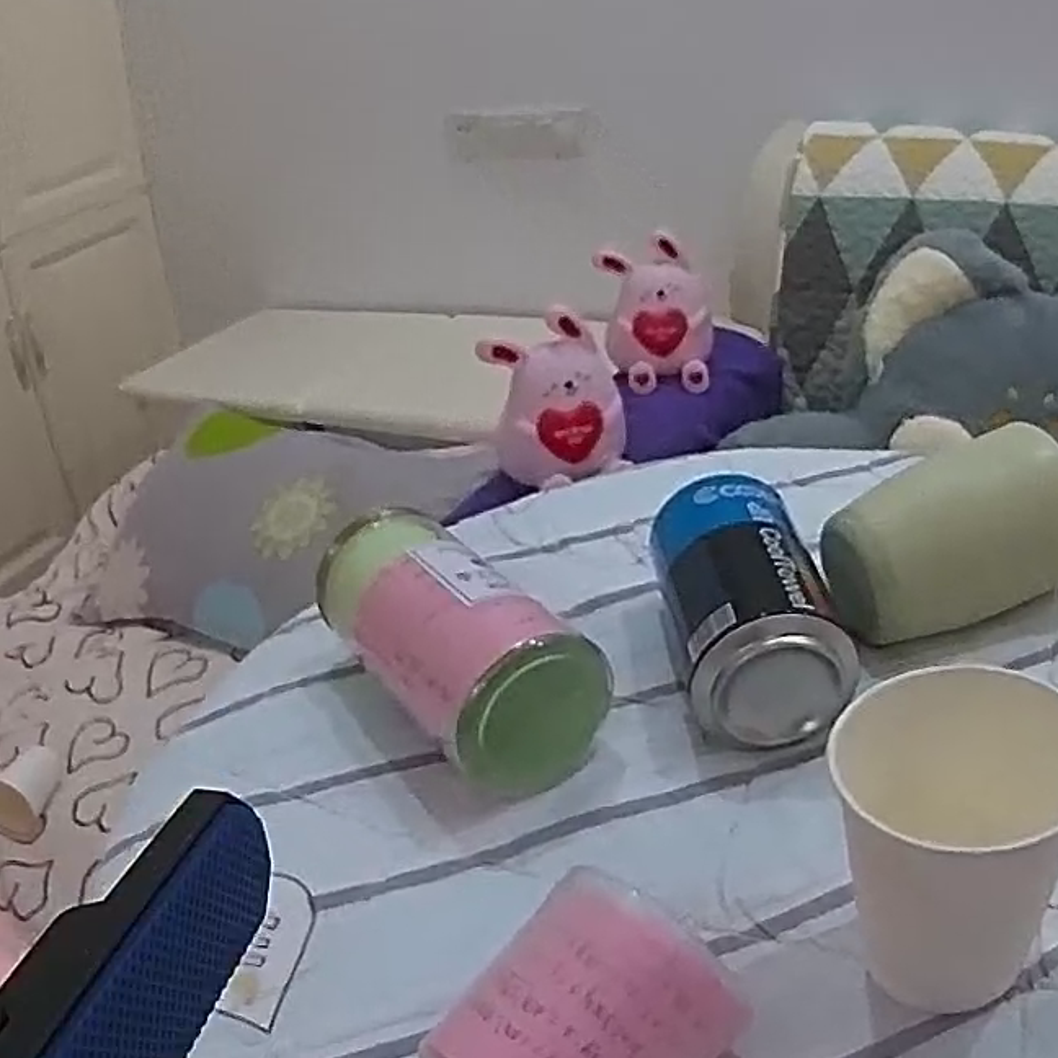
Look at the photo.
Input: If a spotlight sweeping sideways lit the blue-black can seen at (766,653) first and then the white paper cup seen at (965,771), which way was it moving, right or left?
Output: Right.
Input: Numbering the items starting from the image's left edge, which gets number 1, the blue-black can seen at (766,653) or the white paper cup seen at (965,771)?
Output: The blue-black can.
